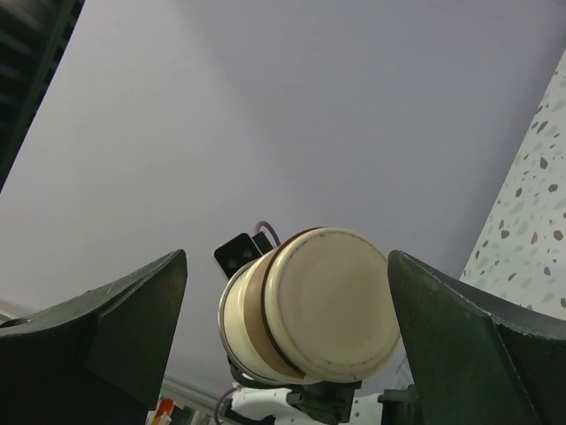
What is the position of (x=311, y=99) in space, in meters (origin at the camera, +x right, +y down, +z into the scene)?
(0.044, -0.237, 0.697)

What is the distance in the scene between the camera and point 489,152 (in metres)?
0.711

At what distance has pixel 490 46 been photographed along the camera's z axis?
699 millimetres

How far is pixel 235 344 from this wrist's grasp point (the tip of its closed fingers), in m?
0.065

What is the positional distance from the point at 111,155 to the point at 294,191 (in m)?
0.376

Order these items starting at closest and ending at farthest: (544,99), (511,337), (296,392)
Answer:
(511,337), (296,392), (544,99)

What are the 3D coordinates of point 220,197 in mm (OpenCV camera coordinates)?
(-140, -42, 705)

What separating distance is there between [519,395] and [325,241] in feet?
0.312

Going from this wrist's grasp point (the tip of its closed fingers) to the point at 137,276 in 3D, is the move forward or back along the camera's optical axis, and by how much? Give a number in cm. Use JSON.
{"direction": "back", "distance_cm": 3.8}

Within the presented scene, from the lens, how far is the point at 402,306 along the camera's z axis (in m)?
0.130

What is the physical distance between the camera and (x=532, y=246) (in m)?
0.535

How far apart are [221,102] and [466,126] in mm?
500

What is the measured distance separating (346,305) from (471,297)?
61mm

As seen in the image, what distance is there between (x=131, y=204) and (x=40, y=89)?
6.114 ft

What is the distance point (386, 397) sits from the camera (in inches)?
17.81

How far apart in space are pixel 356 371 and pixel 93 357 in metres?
0.097

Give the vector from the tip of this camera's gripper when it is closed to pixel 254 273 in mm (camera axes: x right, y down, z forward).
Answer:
(-16, 9, 23)

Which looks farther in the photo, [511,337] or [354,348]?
[354,348]

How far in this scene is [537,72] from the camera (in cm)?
70.4

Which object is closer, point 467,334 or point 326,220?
point 467,334

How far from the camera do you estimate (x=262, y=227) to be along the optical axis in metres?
0.709

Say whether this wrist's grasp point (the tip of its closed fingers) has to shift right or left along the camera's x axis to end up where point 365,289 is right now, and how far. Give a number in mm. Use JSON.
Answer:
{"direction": "right", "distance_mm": 34}

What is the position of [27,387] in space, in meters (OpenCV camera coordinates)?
(-0.047, 0.031, 0.062)

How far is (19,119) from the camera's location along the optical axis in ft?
6.464

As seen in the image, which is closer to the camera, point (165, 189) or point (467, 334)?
point (467, 334)

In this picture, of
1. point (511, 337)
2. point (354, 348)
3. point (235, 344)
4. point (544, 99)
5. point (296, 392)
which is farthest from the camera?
point (544, 99)

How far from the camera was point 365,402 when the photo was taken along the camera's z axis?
47.1 cm
